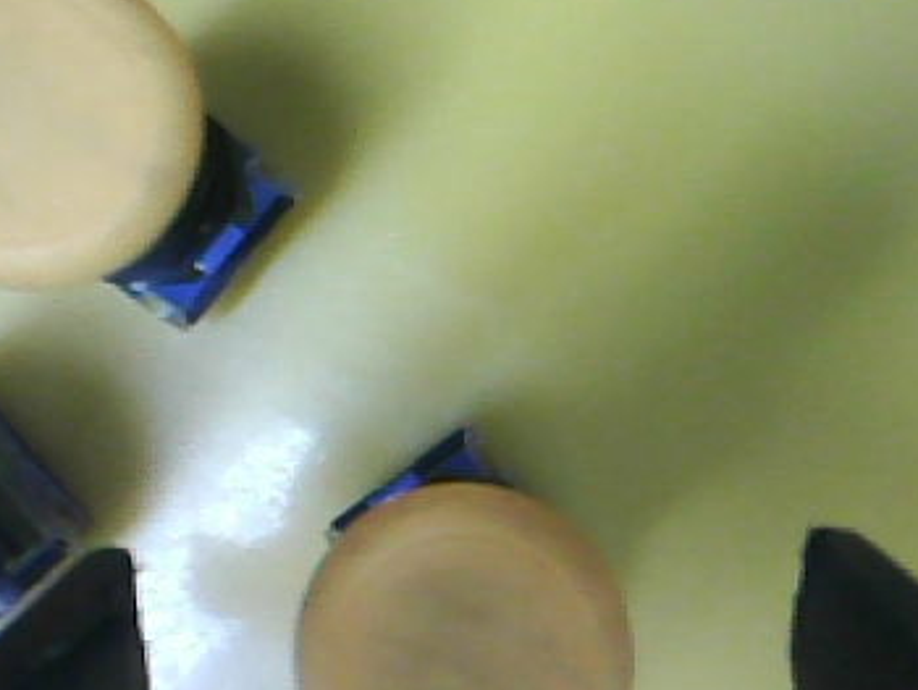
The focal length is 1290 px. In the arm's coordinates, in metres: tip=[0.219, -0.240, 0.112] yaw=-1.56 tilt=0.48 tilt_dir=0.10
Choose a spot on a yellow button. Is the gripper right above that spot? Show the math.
Yellow button: at (462, 630)
Spot straight below the gripper: (505, 608)
Error right in the image ≈ -0.004 m
Error up in the image ≈ -0.002 m
Image right, in the arm's axes = (cos(yaw), sin(yaw)) = (cos(-1.56), sin(-1.56)) = (0.011, -1.000)
Image up, in the arm's axes = (-sin(yaw), cos(yaw)) = (1.000, 0.011)
Move = error right × image right + error up × image up = -0.004 × (0.011, -1.000) + (-0.002) × (1.000, 0.011) = (-0.002, 0.004) m
Goal = tip + move = (0.219, -0.240) + (-0.002, 0.004) = (0.217, -0.236) m
Distance to move = √((-0.002)² + 0.004²) = 0.004 m
Lined up (within 0.02 m)? 0.004 < 0.02, so yes
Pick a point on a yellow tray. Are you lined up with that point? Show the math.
Yellow tray: at (777, 95)
Spot straight below the gripper: (505, 608)
Error right in the image ≈ 0.046 m
Error up in the image ≈ 0.076 m
Image right, in the arm's axes = (cos(yaw), sin(yaw)) = (cos(-1.56), sin(-1.56)) = (0.011, -1.000)
Image up, in the arm's axes = (-sin(yaw), cos(yaw)) = (1.000, 0.011)
Move = error right × image right + error up × image up = 0.046 × (0.011, -1.000) + 0.076 × (1.000, 0.011) = (0.077, -0.045) m
Goal = tip + move = (0.219, -0.240) + (0.077, -0.045) = (0.296, -0.285) m
Distance to move = √(0.077² + (-0.045)²) = 0.089 m
Lined up (within 0.02 m)? 0.089 ≥ 0.02, so no
